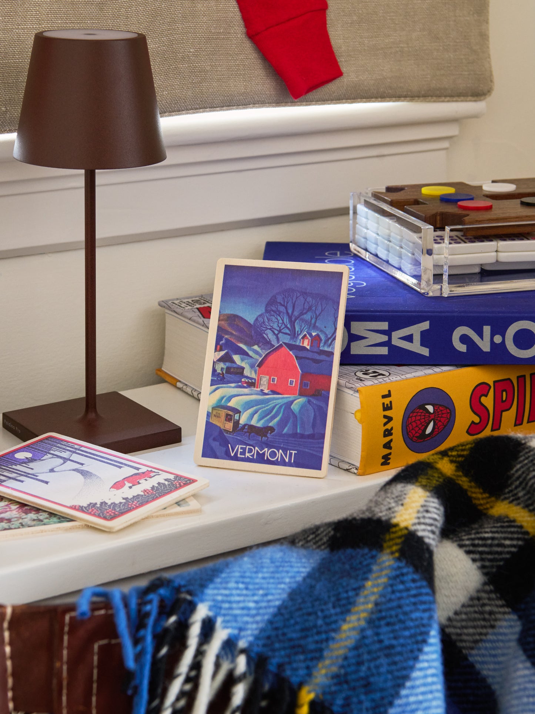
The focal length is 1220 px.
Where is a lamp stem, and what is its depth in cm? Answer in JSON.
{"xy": [90, 295], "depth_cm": 92.0}
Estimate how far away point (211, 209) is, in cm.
109.1
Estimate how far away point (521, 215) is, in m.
0.947
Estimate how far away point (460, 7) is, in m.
1.163
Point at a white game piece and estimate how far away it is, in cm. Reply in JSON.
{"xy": [465, 258], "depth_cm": 94.5}
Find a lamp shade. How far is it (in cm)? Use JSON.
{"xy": [90, 102], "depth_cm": 83.2}
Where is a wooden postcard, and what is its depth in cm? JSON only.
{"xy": [271, 366], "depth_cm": 90.4}
